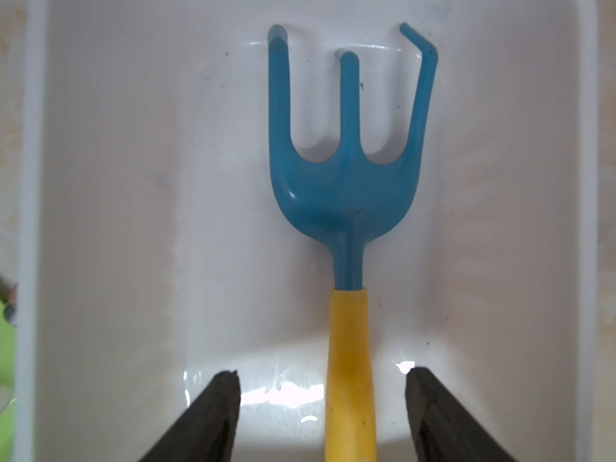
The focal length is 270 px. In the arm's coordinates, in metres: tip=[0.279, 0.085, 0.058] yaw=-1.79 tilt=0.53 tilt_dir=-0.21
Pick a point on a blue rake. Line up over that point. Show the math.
Blue rake: at (349, 188)
Spot straight below the gripper: (321, 376)
Offset right in the picture: about 0.011 m
Offset up in the picture: about 0.071 m
Picture right, in the arm's axes = (cos(yaw), sin(yaw)) = (cos(-1.79), sin(-1.79)) = (-0.217, -0.976)
Picture up, in the arm's axes = (-sin(yaw), cos(yaw)) = (0.976, -0.217)
Move = offset right * picture right + offset up * picture up = 0.011 * (-0.217, -0.976) + 0.071 * (0.976, -0.217) = (0.067, -0.026) m
Goal = tip + move = (0.279, 0.085) + (0.067, -0.026) = (0.346, 0.059) m
Distance to move = sqrt(0.067^2 + (-0.026)^2) = 0.072 m
Lined up to begin with (within 0.02 m)? 0.072 >= 0.02, so no
